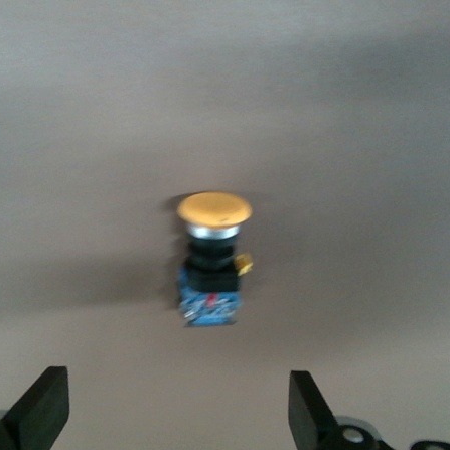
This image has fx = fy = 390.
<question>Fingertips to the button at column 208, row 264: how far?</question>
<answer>8.3 cm</answer>
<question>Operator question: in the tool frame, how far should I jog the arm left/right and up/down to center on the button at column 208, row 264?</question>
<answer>1.3 cm right, then 4.6 cm up</answer>
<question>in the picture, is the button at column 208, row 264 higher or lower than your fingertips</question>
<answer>higher</answer>
